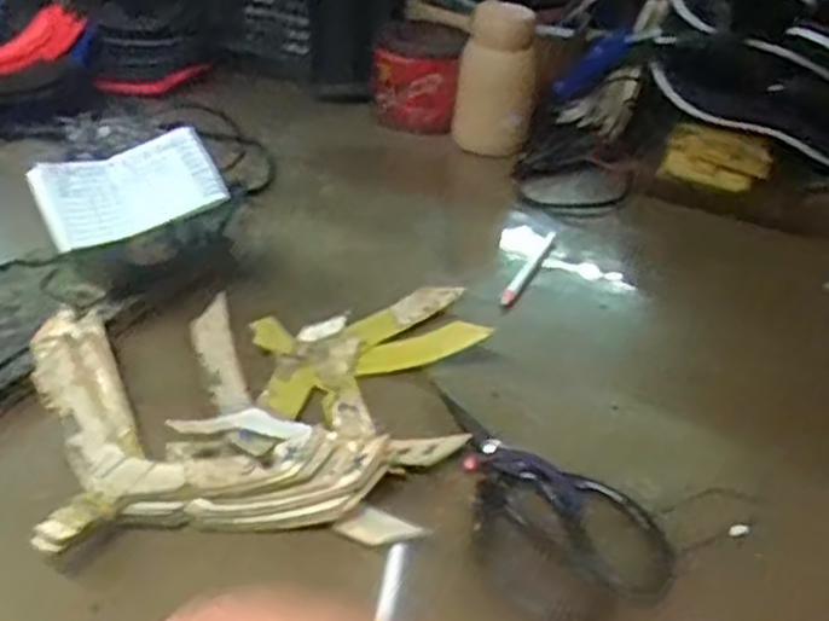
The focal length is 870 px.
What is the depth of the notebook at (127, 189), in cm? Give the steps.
Edges: (40, 213), (217, 167)
Physical span ≈ 11.7 cm
Span in pixels = √((217 - 40)² + (213 - 167)²) = 183 px
Distance = focal length · physical span / span in pixels = 870 · 11.7 / 183 = 55.6 cm
